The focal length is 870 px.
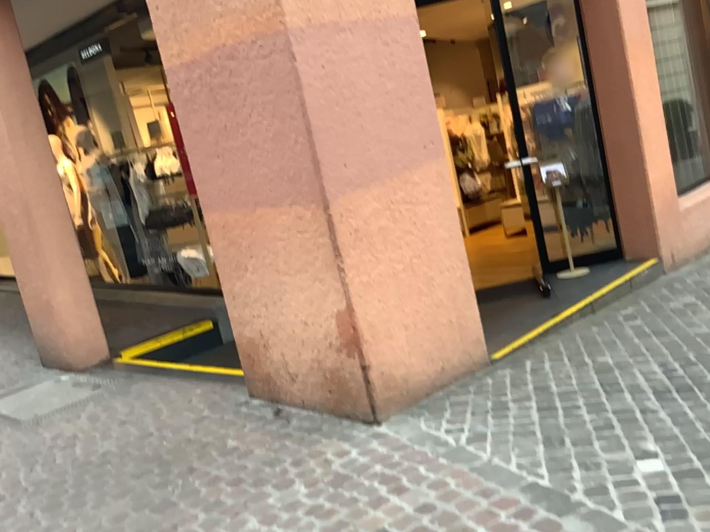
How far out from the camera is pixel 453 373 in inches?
176

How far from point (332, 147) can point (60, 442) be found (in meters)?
2.15

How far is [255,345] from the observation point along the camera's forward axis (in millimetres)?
4551

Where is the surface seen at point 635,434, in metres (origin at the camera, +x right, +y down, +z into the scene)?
(1.12, 0.67, 3.40)

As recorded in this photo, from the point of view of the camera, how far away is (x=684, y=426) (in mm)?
3402

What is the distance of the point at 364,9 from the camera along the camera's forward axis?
4.19 m

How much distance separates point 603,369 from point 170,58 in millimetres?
2673

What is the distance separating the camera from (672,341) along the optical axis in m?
4.64

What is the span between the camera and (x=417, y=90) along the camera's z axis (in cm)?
443

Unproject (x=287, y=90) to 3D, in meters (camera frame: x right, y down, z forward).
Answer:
(-0.30, -0.77, 3.87)

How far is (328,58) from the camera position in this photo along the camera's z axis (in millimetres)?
3981

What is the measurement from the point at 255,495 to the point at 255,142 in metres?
1.61

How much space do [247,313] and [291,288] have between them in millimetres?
456

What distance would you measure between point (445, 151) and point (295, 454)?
5.93ft

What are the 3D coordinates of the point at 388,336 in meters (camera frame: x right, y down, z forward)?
(0.16, 0.34, 4.13)

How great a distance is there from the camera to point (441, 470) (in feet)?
11.1

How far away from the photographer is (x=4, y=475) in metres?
4.33
